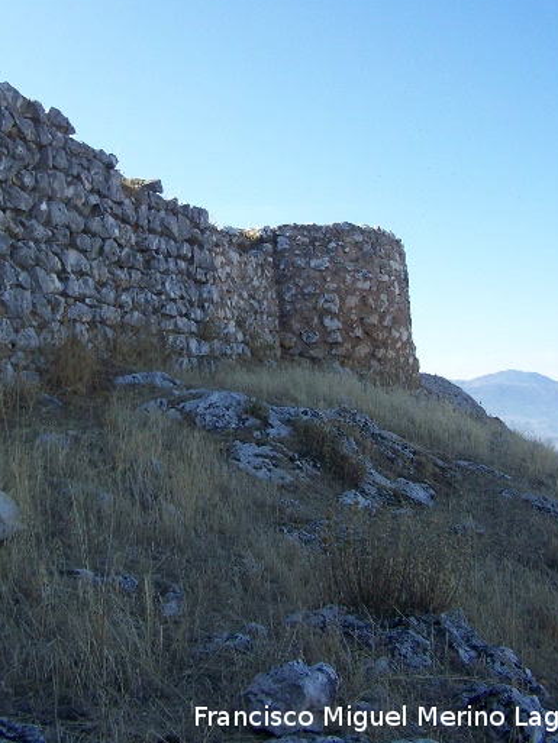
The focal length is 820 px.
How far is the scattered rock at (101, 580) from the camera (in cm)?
428.1
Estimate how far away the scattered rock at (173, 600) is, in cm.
418.8
